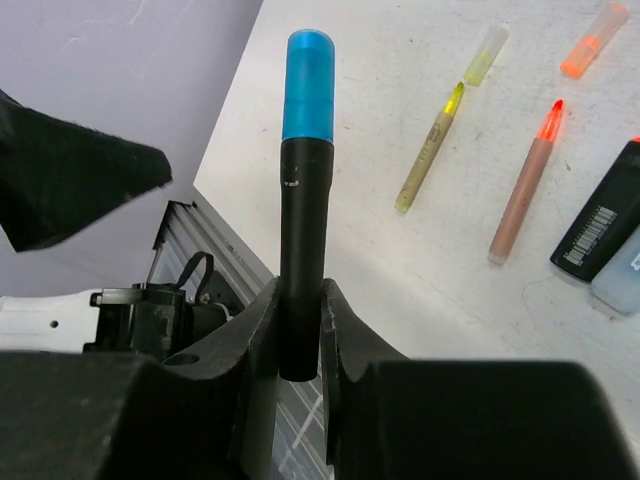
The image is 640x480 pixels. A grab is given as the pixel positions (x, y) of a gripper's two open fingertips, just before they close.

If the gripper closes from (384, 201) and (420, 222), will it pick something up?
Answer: No

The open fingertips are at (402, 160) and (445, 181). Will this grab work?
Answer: Yes

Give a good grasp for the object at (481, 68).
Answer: [[430, 119], [461, 130]]

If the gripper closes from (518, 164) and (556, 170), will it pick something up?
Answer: Yes

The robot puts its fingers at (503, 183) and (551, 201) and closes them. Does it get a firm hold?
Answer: Yes

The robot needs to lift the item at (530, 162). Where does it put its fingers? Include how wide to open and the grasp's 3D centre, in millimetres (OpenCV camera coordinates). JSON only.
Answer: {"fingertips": [[505, 178], [557, 188]], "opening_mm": 33, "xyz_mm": [132, -39, 245]}

